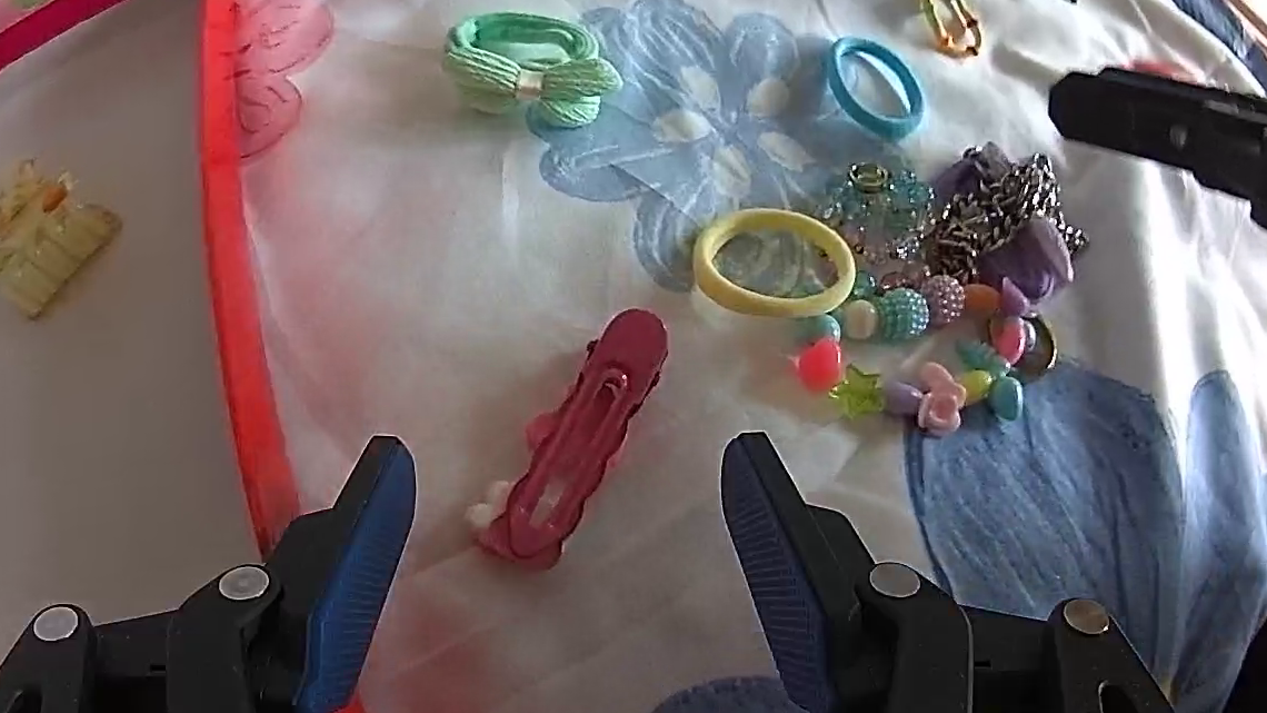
(1) Planning a pinch grasp on the pink hair clip at (580, 437): how wide is it?
Solution: 2 centimetres.
(2) Compute the real length of the pink hair clip at (580, 437).
Solution: 6 centimetres.
(3) How far is the pink hair clip at (580, 437) from me, looking through this camera?
Solution: 14 centimetres.
